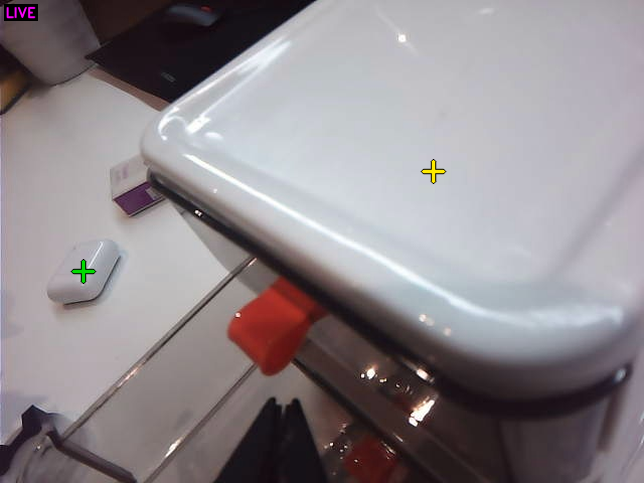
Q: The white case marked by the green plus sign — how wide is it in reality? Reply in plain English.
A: Roughly 5.7 cm.
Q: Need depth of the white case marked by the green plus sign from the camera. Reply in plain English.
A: The camera is 34.2 cm from the white case marked by the green plus sign.
